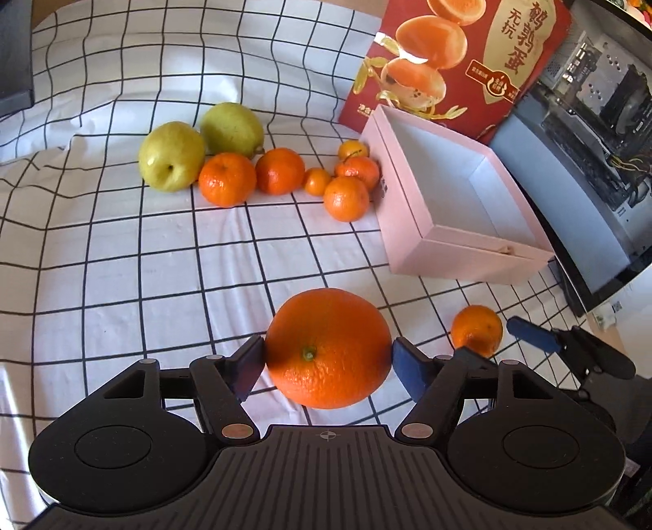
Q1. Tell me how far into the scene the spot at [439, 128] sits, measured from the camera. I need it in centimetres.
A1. ~35.2 centimetres

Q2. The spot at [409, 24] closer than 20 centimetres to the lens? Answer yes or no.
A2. no

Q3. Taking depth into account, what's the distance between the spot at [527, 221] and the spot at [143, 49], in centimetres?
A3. ~49.1 centimetres

